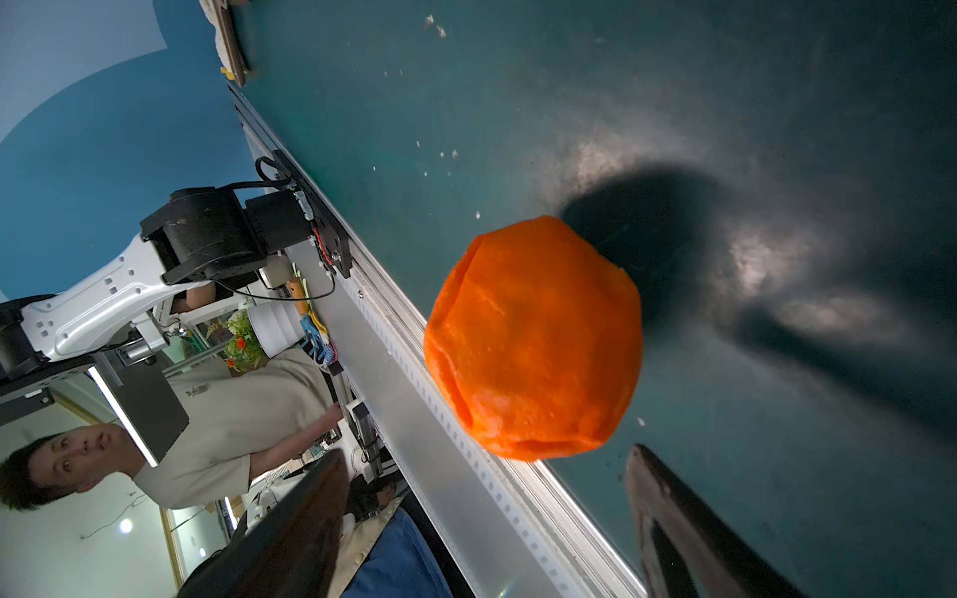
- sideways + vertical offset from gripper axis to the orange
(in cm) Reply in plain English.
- For the TCP to aim directly at the orange, the required in-plane correction is 1.3 centimetres to the right and 3.8 centimetres up.
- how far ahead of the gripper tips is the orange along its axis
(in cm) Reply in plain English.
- Counting only the direction the gripper points, the orange is ahead of the jaw tips by 1.0 centimetres.
